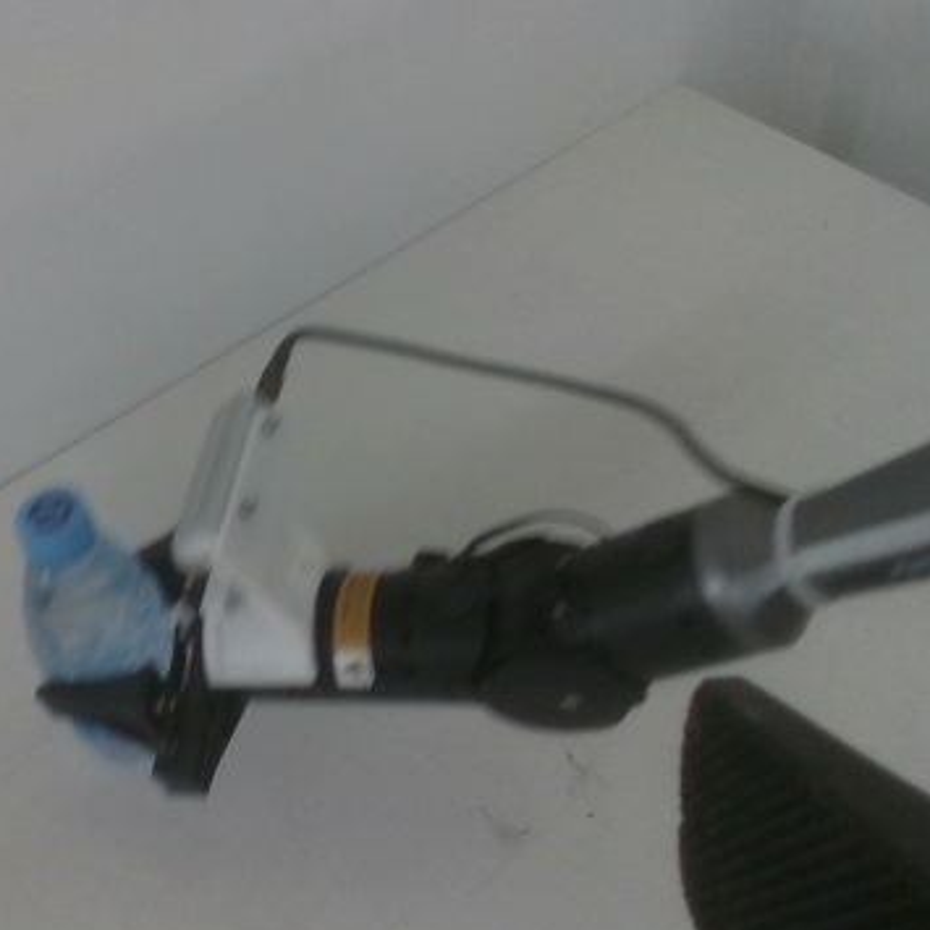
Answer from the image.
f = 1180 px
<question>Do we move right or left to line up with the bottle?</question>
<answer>From what I can see, left.</answer>
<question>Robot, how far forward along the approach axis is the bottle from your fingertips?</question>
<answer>Something like 0.325m.</answer>
